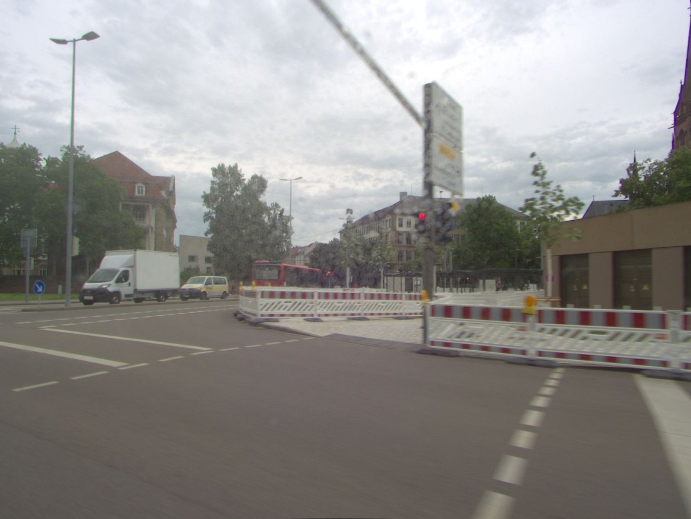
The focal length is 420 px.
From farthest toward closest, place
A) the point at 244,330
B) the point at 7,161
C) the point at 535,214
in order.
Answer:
the point at 7,161 → the point at 535,214 → the point at 244,330

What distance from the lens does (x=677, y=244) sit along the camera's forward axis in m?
17.3

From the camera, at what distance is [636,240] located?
1881cm

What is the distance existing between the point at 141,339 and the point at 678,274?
64.3ft

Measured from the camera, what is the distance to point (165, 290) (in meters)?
28.2

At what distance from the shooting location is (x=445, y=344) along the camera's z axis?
907 cm

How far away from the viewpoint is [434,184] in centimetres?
991

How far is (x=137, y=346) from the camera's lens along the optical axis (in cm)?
907

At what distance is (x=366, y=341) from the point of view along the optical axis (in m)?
11.0

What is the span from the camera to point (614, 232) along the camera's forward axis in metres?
19.8

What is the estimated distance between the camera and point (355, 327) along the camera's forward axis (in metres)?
13.4

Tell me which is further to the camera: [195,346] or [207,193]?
[207,193]

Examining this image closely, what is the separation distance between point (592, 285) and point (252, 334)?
55.9ft

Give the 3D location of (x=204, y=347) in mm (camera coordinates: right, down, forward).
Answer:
(-3087, 1833, 9150)

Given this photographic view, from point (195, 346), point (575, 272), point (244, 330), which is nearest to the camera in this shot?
point (195, 346)

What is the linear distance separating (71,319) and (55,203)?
44.9 meters

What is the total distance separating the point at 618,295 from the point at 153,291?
85.8ft

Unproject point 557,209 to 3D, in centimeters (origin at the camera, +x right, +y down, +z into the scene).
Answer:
(688, -154, 1395)

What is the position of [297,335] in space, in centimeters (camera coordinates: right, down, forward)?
(-137, 210, 1206)

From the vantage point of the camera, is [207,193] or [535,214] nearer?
[535,214]

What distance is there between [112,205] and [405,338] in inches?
2245

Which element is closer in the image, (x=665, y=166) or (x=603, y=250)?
(x=603, y=250)

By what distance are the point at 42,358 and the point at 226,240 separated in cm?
7110
